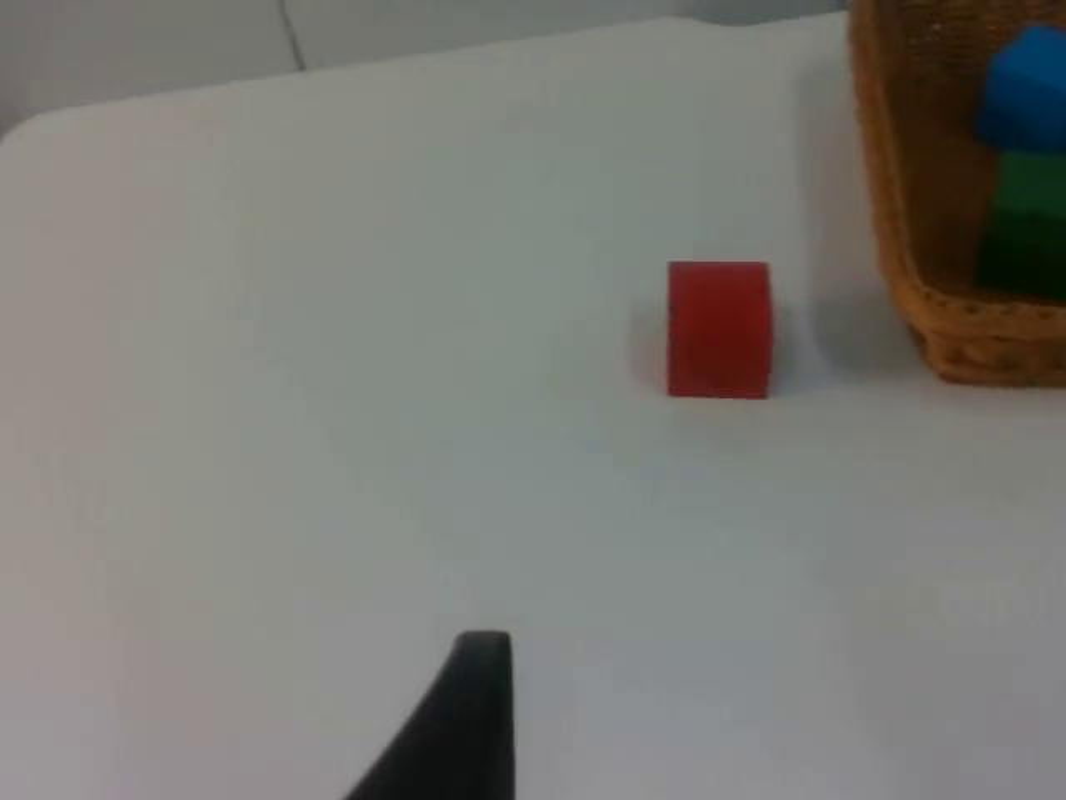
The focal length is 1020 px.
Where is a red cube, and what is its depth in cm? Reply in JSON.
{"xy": [720, 299], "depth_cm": 48.7}
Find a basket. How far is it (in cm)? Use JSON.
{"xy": [923, 54], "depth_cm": 63.4}
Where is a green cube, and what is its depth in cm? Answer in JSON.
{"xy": [1023, 250], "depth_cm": 50.2}
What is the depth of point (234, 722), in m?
0.42
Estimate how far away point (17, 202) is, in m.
0.66
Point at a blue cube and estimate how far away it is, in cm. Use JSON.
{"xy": [1023, 104], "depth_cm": 56.9}
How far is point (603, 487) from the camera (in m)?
0.48
